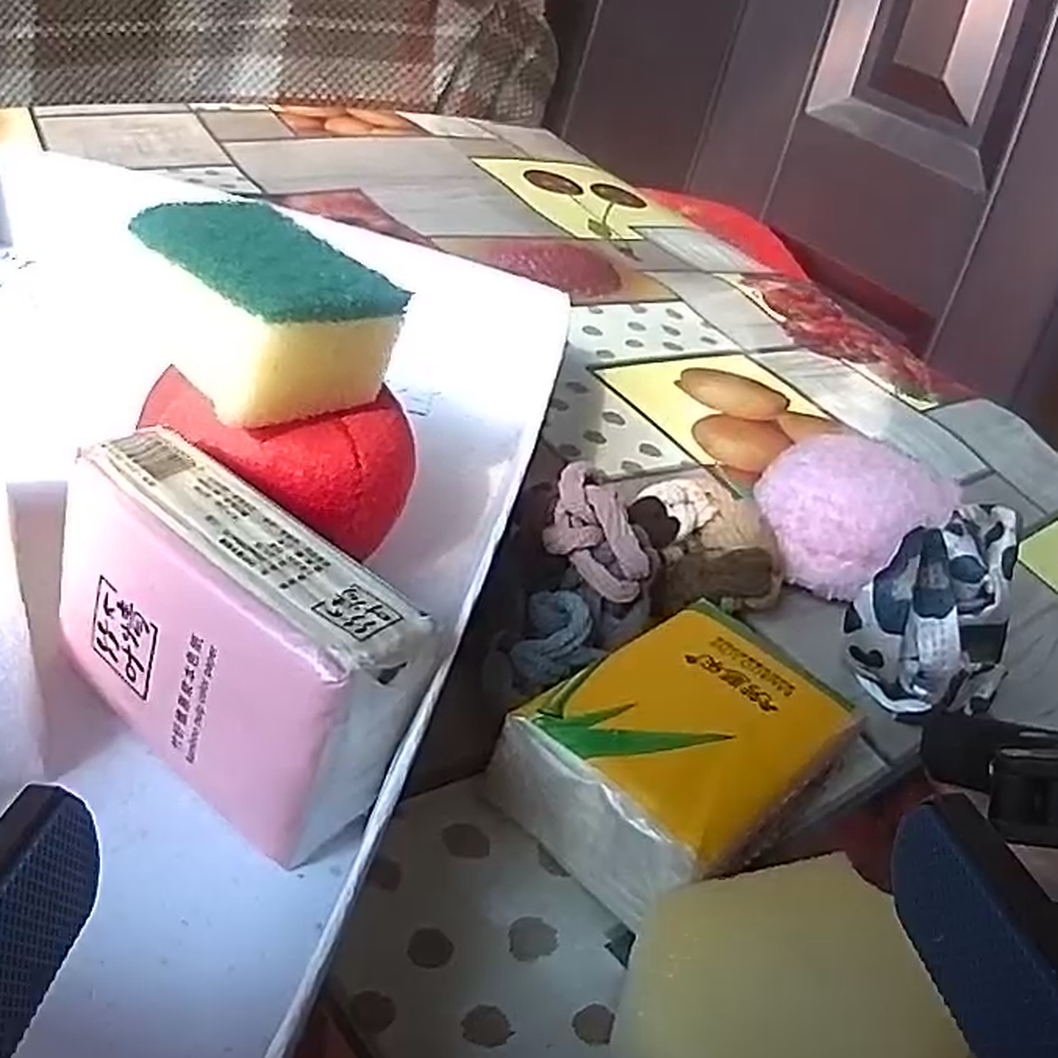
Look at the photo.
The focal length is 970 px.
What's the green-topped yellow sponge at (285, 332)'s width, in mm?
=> 49 millimeters
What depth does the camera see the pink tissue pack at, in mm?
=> 151 millimeters
